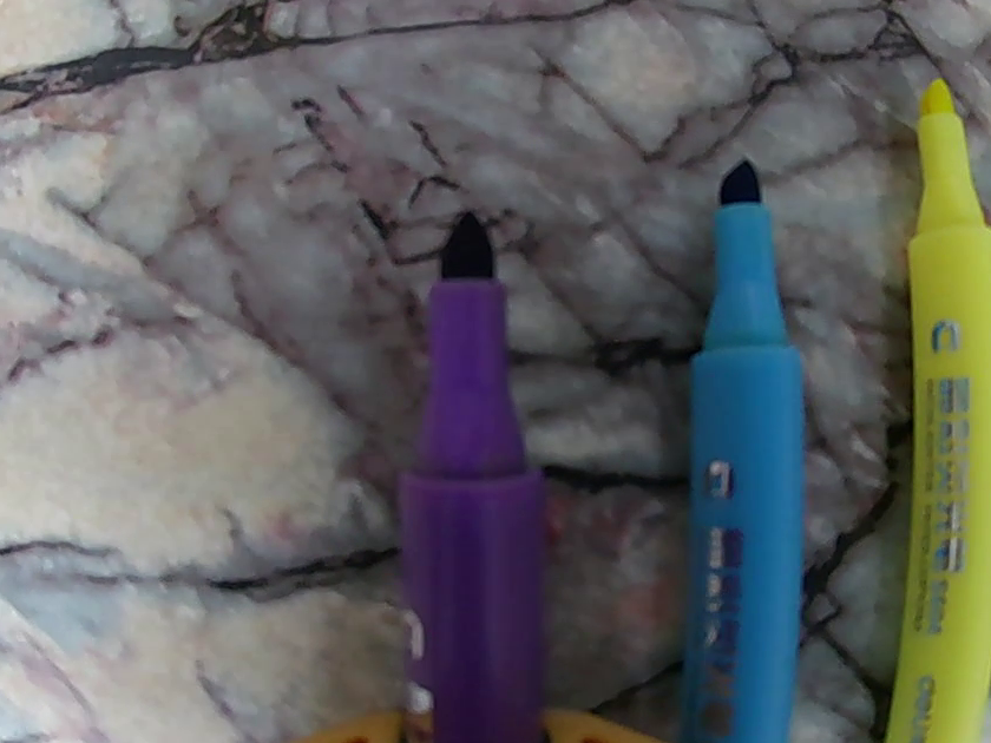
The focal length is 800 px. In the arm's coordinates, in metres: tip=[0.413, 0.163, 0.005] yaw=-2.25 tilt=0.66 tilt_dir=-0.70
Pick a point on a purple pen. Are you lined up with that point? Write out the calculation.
Purple pen: at (473, 499)
Going straight down, the gripper lands at: (497, 683)
Gap right in the image ≈ -0.002 m
Gap up in the image ≈ 0.025 m
Image right, in the arm's axes = (cos(yaw), sin(yaw)) = (cos(-2.25), sin(-2.25)) = (-0.628, -0.778)
Image up, in the arm's axes = (-sin(yaw), cos(yaw)) = (0.778, -0.628)
Move = gap right × image right + gap up × image up = -0.002 × (-0.628, -0.778) + 0.025 × (0.778, -0.628) = (0.021, -0.014) m
Target = tip + move = (0.413, 0.163) + (0.021, -0.014) = (0.434, 0.149) m
Distance to move = √(0.021² + (-0.014)²) = 0.025 m
Lined up (within 0.02 m)? 0.025 ≥ 0.02, so no
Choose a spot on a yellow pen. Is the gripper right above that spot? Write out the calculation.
Yellow pen: at (960, 406)
Going straight down, the gripper lands at: (497, 683)
Gap right in the image ≈ 0.064 m
Gap up in the image ≈ 0.032 m
Image right, in the arm's axes = (cos(yaw), sin(yaw)) = (cos(-2.25), sin(-2.25)) = (-0.628, -0.778)
Image up, in the arm's axes = (-sin(yaw), cos(yaw)) = (0.778, -0.628)
Move = gap right × image right + gap up × image up = 0.064 × (-0.628, -0.778) + 0.032 × (0.778, -0.628) = (-0.015, -0.070) m
Target = tip + move = (0.413, 0.163) + (-0.015, -0.070) = (0.398, 0.093) m
Distance to move = √((-0.015)² + (-0.070)²) = 0.072 m
Lined up (within 0.02 m)? 0.072 ≥ 0.02, so no
